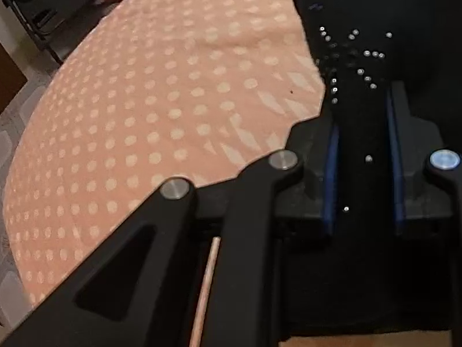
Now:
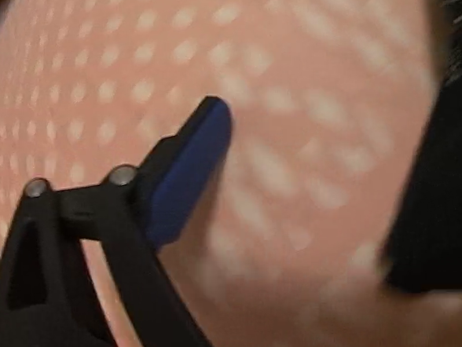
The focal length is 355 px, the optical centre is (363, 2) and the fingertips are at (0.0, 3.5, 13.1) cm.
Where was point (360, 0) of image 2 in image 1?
[263, 137]
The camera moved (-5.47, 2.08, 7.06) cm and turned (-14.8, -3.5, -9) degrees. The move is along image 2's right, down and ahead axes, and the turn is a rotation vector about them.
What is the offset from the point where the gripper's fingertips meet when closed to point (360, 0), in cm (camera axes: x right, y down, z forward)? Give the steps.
In image 1: (263, 137)
Lens distortion: too large to triangulate
Depth: about 14.3 cm
Right of the camera = (x - centre x) * depth / focal length = (360 - 363) * 14.3 / 355 = -0.1 cm
Down from the camera = (y - centre y) * depth / focal length = (0 - 2) * 14.3 / 355 = -0.1 cm
From the fingertips = (right, down, depth) - fingertips = (-0.1, -0.1, 14.3) - (0.0, 3.5, 13.1) = (-0.1, -3.6, 1.2) cm
Between the fingers? no
